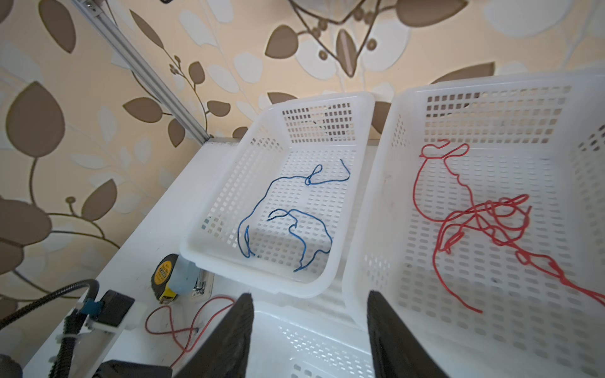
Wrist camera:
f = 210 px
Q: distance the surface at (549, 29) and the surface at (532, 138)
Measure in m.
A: 0.137
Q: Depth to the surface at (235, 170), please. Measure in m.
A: 0.420
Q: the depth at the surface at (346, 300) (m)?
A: 0.201
